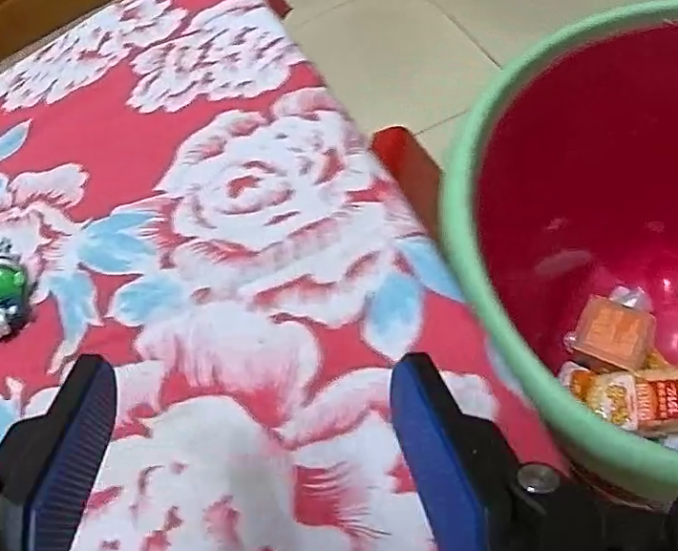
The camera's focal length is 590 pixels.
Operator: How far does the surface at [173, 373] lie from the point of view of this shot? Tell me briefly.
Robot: From the lens, the surface at [173, 373] is about 19.5 cm away.
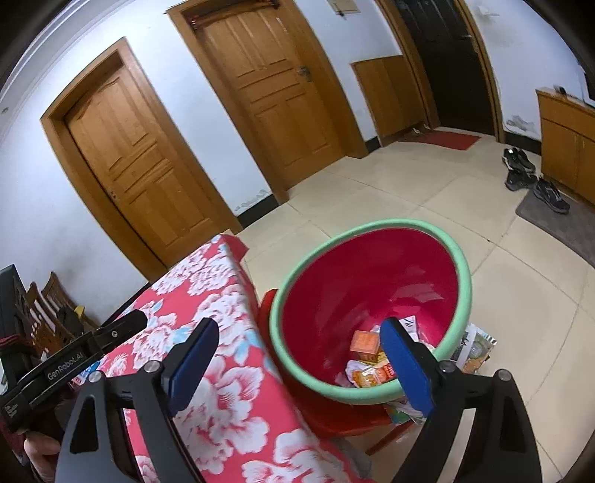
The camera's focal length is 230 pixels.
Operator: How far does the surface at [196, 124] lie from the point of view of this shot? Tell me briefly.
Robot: From the lens, the surface at [196, 124] is about 131.9 cm away.
